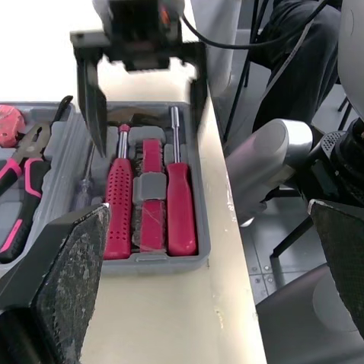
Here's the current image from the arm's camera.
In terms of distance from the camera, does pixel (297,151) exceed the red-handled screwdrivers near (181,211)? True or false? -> true
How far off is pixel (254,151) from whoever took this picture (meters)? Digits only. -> 0.430
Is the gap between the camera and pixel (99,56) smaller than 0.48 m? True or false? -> true
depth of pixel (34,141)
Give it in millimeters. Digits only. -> 281
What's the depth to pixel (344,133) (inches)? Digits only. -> 13.1
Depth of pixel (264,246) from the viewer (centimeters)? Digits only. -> 96.0
